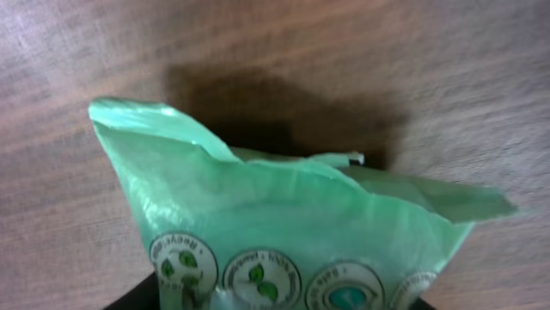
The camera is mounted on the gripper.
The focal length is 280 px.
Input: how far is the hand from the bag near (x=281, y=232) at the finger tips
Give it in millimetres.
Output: 39
